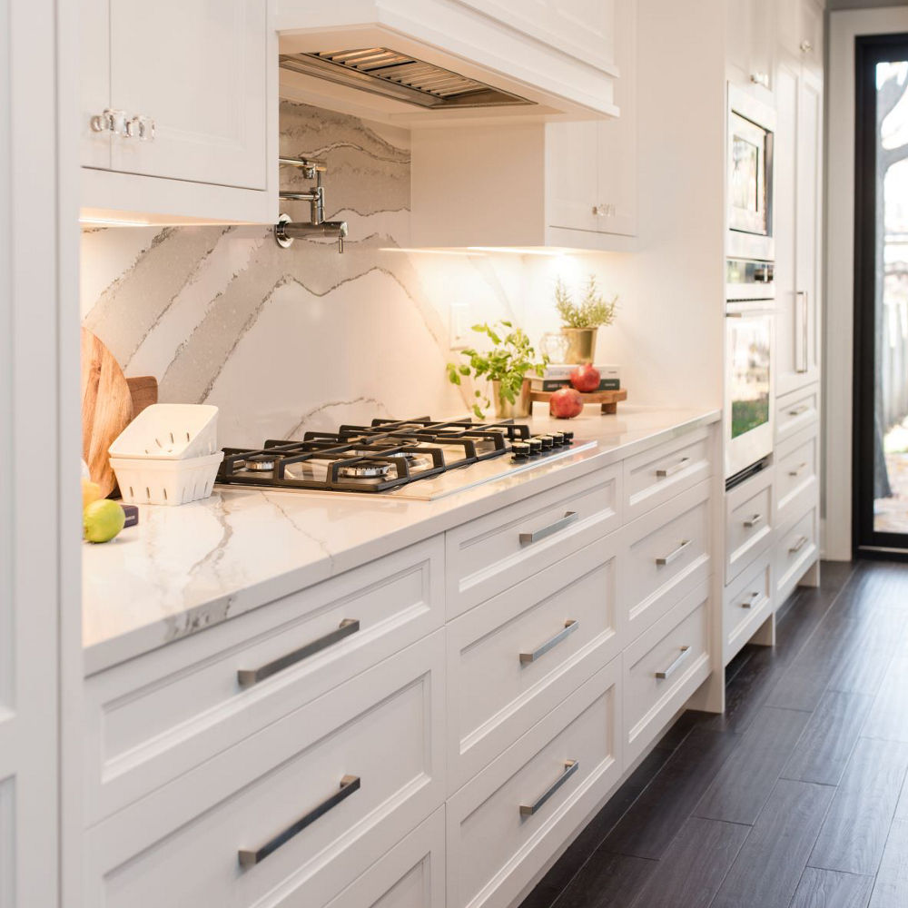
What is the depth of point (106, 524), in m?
1.584
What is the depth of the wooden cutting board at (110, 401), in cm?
198.2
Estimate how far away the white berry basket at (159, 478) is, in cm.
192.0
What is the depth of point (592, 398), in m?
3.414
